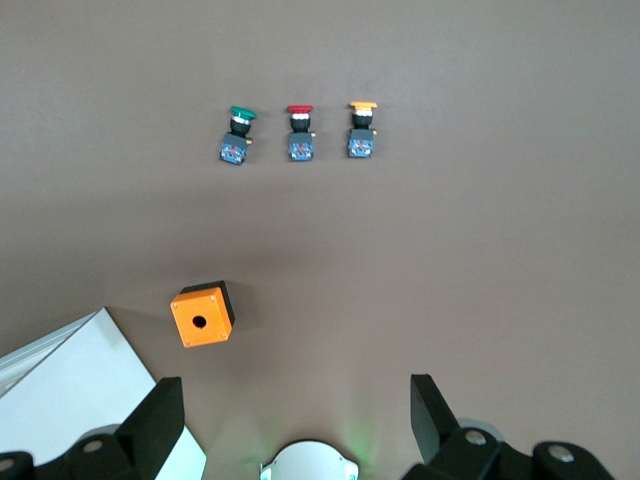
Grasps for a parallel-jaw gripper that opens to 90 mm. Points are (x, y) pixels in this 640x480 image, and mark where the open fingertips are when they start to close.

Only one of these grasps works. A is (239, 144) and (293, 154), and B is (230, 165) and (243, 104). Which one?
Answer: B

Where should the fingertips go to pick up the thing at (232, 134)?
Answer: [[221, 130], [258, 142]]

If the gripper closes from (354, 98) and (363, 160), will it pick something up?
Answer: Yes

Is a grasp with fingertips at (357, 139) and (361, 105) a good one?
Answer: No

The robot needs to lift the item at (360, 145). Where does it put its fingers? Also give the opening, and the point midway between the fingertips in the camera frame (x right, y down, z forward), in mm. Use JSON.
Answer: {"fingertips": [[342, 129], [378, 131]], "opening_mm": 53, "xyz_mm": [56, -164, 570]}

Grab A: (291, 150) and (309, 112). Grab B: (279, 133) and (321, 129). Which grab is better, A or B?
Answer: B

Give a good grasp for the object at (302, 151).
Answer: [[284, 133], [317, 133]]

